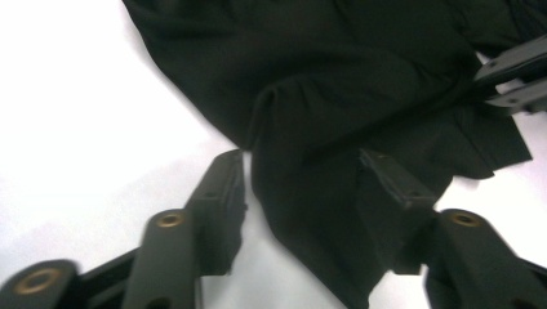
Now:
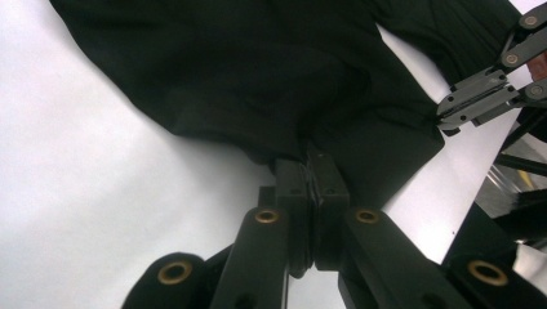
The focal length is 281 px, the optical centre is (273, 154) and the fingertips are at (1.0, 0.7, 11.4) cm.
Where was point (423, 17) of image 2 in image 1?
[505, 27]
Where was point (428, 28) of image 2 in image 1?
[512, 39]
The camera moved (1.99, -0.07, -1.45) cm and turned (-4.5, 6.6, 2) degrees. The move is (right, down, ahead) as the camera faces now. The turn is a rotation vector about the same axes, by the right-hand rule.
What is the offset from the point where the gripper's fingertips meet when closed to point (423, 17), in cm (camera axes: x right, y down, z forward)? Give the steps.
Match in image 1: (505, 27)
Lens distortion: small
Corrected for the turn = (505, 27) rotated by (4.5, -6.6, -2) degrees = (458, 4)
Disparity in x = 458 - 423 = 35 px
Pixels from centre = 458 - 273 = 185 px
Depth = (focal length * move right - pixels from centre * move ahead) / disparity = (281 * 1.99 - 185 * (-1.45)) / 35 = (559.19 - (-268.25)) / 35 = 827.44 / 35 = 23.6 cm
Right of the camera: about 12.7 cm
Down from the camera: about -11.7 cm
Offset = (right, down, depth) - fingertips = (12.7, -11.7, 23.6) - (1.0, 0.7, 11.4) = (11.7, -12.4, 12.2) cm
Would closing now pinch that exact spot? no
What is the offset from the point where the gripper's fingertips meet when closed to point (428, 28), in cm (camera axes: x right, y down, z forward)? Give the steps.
Match in image 1: (512, 39)
Lens distortion: small
Corrected for the turn = (512, 39) rotated by (4.5, -6.6, -2) degrees = (464, 16)
Disparity in x = 464 - 428 = 36 px
Pixels from centre = 464 - 273 = 191 px
Depth = (focal length * move right - pixels from centre * move ahead) / disparity = (281 * 1.99 - 191 * (-1.45)) / 36 = (559.19 - (-276.95)) / 36 = 836.14 / 36 = 23.2 cm
Right of the camera: about 13.0 cm
Down from the camera: about -10.5 cm
Offset = (right, down, depth) - fingertips = (13.0, -10.5, 23.2) - (1.0, 0.7, 11.4) = (12.0, -11.2, 11.8) cm
Would closing now pinch that exact spot? no
